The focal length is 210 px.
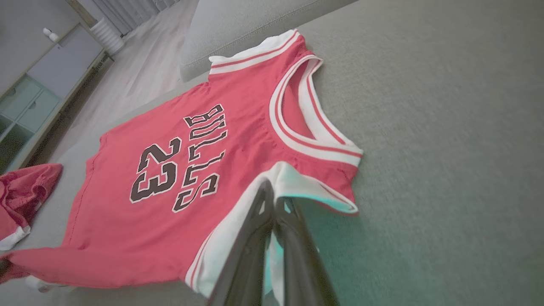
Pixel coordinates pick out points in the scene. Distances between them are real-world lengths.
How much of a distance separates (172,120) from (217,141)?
0.447 feet

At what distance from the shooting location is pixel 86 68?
2238 millimetres

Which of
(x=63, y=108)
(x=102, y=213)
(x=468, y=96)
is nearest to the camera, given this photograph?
(x=468, y=96)

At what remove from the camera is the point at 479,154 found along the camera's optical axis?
0.15 metres

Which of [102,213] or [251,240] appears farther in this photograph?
[102,213]

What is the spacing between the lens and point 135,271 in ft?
0.66

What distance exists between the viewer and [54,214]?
366 millimetres

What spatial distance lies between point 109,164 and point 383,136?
16.26 inches

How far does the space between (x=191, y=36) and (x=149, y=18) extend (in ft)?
11.78

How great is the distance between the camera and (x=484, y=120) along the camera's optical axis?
0.16 metres

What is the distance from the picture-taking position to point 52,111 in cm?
180.8

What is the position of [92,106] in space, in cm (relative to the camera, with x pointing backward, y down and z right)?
(-197.8, -61.6, -173.5)

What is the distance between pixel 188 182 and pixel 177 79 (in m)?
1.46

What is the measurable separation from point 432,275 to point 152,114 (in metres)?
0.45

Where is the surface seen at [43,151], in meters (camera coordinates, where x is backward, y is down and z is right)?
(-1.907, -0.175, -2.182)

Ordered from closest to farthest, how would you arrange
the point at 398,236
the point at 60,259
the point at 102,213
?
the point at 398,236, the point at 60,259, the point at 102,213

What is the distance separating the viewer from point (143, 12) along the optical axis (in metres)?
3.10

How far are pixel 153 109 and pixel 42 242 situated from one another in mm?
296

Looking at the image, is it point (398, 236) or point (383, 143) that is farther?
point (383, 143)

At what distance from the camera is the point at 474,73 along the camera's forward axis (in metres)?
0.18

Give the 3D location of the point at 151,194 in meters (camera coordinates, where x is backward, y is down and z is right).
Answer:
(-0.267, 0.031, -0.154)

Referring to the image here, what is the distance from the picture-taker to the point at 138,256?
224mm

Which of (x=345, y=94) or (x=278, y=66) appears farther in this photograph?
(x=278, y=66)
